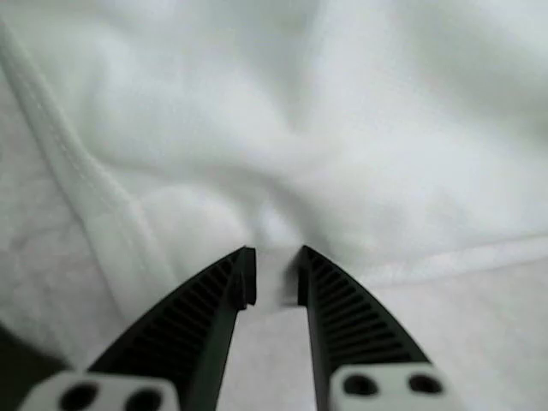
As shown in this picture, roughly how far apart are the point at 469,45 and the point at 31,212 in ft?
0.461

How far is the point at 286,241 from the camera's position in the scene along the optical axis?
125 mm

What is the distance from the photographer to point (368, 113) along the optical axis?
117 millimetres

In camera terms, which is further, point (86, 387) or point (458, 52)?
point (458, 52)

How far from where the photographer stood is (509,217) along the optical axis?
0.118m

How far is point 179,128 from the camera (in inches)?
4.56

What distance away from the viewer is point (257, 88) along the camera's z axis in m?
0.116

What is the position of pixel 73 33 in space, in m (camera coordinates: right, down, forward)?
(-0.056, -0.049, 0.114)

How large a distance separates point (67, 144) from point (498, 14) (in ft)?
0.422

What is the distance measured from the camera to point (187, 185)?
0.122 m

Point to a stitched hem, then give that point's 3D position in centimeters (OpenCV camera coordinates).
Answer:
[95, 197], at (-5.3, -0.1, 12.2)

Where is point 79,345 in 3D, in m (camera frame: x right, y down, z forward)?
(-0.064, 0.050, 0.136)

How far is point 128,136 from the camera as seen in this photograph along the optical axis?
0.383 feet

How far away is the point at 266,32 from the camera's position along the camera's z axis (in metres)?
0.111

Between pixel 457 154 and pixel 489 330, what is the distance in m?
0.058

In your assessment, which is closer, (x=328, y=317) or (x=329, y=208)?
(x=328, y=317)

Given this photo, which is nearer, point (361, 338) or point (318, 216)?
point (361, 338)

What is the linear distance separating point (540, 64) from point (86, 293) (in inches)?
6.04

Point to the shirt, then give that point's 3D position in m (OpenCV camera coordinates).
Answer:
[342, 128], at (0.023, -0.022, 0.117)
